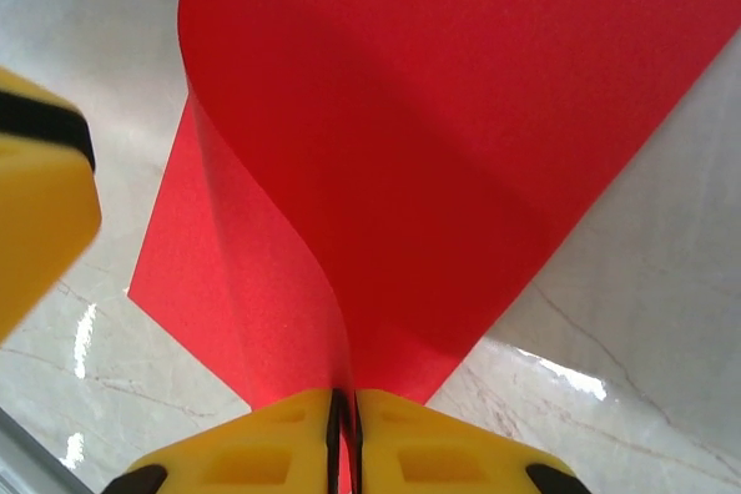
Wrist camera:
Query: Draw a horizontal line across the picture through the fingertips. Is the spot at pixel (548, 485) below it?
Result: Yes.
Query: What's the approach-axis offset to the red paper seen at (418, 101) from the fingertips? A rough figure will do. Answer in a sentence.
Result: Ignoring sideways offset, the red paper seen at (418, 101) is ahead of the fingertips along the approach axis by 3cm.
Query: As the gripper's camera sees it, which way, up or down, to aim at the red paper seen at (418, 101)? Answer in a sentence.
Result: To be aimed dead at the red paper seen at (418, 101), I should move in my camera view up.
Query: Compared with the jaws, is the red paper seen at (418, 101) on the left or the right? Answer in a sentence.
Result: The red paper seen at (418, 101) lies to the gripper's right.
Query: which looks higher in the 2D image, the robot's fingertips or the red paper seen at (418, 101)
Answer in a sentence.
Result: In the 2D image, the red paper seen at (418, 101) appears higher than the robot's fingertips.
